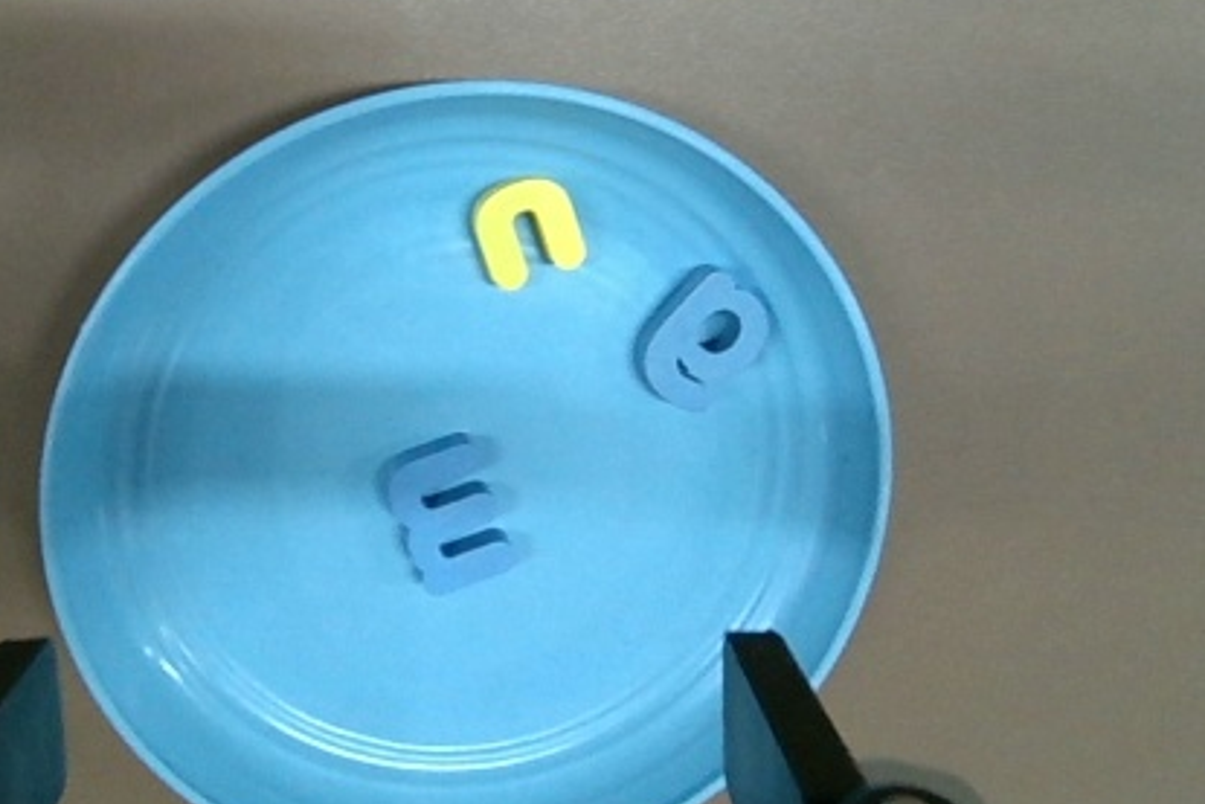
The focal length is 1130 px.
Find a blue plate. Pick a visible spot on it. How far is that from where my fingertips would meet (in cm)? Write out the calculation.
Where the fingertips would meet: at (394, 648), depth ≈ 16.4 cm
Blue plate: at (175, 497), depth ≈ 26.5 cm
Forward = object depth - fingertip depth = 26.5 - 16.4 = 10.1 cm
Right of the fingertips ≈ -5.8 cm
Down from the fingertips ≈ 0.1 cm
Distance = √(forward² + right² + down²) = √(10.1² + (-5.8)² + 0.1²) = 11.6 cm
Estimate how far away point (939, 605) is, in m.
0.309
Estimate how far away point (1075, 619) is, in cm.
31.6
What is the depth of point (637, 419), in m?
0.281
